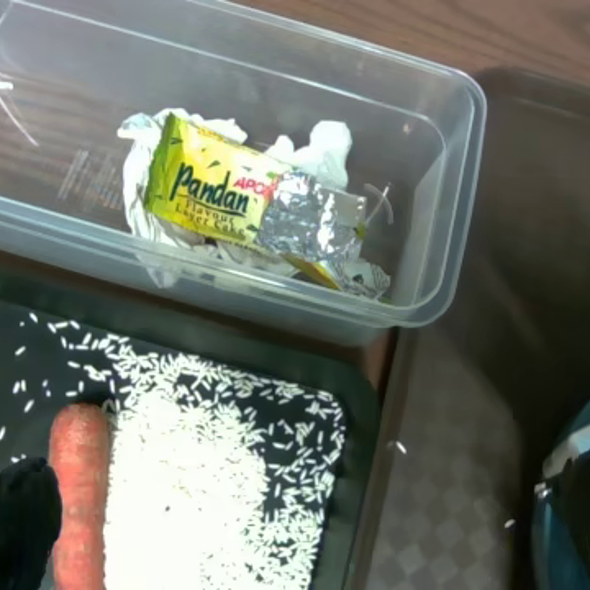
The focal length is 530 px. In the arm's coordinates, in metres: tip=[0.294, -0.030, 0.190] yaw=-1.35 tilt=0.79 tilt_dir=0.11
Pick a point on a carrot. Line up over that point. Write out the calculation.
Carrot: pixel (79, 440)
Where the gripper would land: (260, 480)
Offset right in the picture: about -0.087 m
Offset up in the picture: about 0.017 m
Picture right, in the arm's axes = (cos(yaw), sin(yaw)) = (cos(-1.35), sin(-1.35)) = (0.219, -0.976)
Picture up, in the arm's axes = (-sin(yaw), cos(yaw)) = (0.976, 0.219)
Move = offset right * picture right + offset up * picture up = -0.087 * (0.219, -0.976) + 0.017 * (0.976, 0.219) = (-0.002, 0.089) m
Goal = tip + move = (0.294, -0.030) + (-0.002, 0.089) = (0.292, 0.059) m
Length of the move = sqrt((-0.002)^2 + 0.089^2) = 0.089 m
Already lined up (within 0.02 m)? 0.089 >= 0.02, so no
